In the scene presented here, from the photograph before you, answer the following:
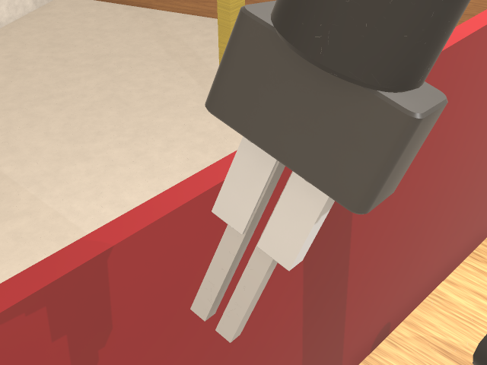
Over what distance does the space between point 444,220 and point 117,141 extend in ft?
6.858

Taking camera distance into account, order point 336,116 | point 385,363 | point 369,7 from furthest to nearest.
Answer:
1. point 385,363
2. point 336,116
3. point 369,7

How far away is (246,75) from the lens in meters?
0.301

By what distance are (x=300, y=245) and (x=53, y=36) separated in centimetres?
360.3

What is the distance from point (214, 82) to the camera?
31.4 cm

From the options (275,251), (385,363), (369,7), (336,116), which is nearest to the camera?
(369,7)

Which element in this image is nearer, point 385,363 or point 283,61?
point 283,61

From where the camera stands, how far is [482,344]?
639 mm

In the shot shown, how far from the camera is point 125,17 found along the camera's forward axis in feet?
12.764

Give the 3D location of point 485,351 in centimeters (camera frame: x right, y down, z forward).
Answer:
(23.1, 16.2, 63.6)

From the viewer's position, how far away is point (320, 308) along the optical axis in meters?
0.642

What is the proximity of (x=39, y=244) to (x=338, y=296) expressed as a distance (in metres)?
1.728

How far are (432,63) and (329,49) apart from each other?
4.8 cm

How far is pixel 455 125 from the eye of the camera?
71.1 centimetres

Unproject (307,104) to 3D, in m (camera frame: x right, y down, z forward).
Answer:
(0.028, -0.034, 0.288)

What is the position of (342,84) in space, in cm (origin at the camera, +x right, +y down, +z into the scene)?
(4.1, -4.1, 27.6)

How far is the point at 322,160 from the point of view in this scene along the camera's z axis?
292 mm

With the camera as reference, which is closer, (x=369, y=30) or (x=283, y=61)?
(x=369, y=30)

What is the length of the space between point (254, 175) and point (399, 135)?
0.289 feet

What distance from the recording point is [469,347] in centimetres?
80.4

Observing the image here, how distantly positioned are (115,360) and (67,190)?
2.102 metres

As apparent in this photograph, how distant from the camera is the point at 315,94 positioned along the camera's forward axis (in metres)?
0.285
